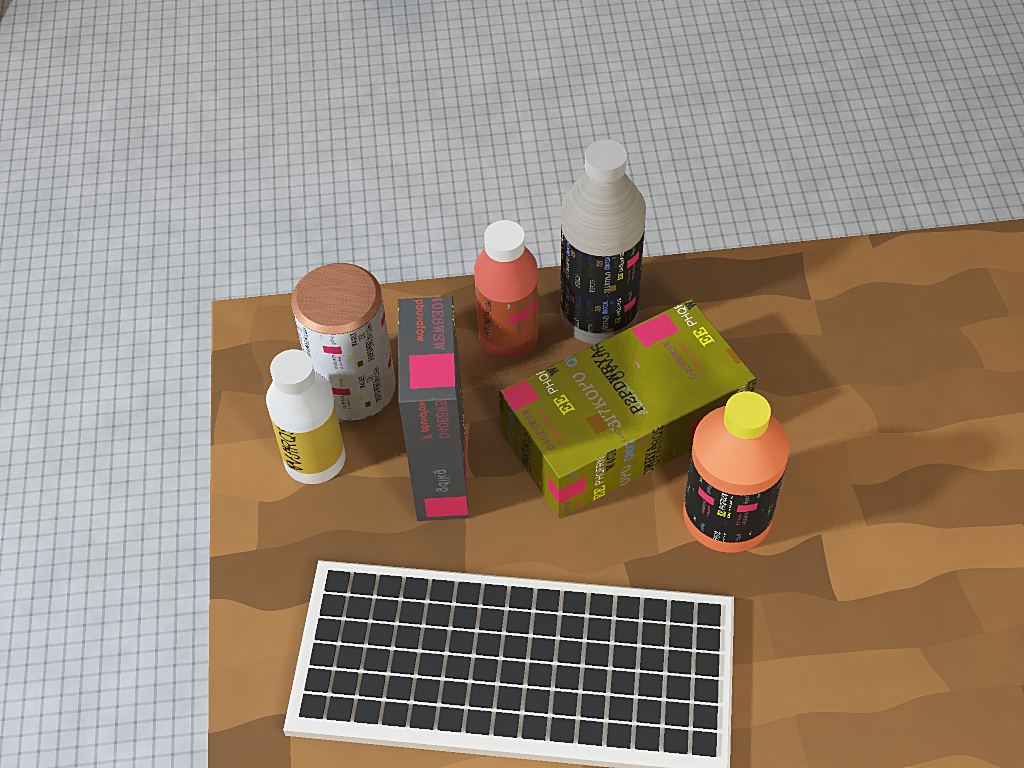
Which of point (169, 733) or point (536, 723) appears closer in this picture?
point (536, 723)

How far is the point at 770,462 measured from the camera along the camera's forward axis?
99.2 centimetres

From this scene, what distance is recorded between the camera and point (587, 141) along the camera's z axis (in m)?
2.61

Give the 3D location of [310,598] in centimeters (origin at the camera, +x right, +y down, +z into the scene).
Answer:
(-14.6, 15.6, 105.9)

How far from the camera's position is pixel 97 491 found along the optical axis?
2.22m

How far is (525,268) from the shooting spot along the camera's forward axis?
110.3cm

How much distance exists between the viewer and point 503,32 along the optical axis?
109.31 inches

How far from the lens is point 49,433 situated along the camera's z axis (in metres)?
2.28

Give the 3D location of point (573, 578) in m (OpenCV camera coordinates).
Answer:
(0.045, 0.142, 1.063)

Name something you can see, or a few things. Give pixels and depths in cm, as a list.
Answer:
- keyboard [515, 668]: 100.6 cm
- bottle [601, 247]: 108.2 cm

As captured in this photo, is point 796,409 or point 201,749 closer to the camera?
point 796,409

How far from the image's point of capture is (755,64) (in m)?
2.71

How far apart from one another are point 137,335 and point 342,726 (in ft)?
4.97

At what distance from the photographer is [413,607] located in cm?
103.4

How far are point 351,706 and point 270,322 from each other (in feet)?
1.16

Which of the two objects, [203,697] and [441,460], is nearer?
[441,460]

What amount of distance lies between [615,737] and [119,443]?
4.810ft

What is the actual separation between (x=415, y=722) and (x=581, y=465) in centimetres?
21.5
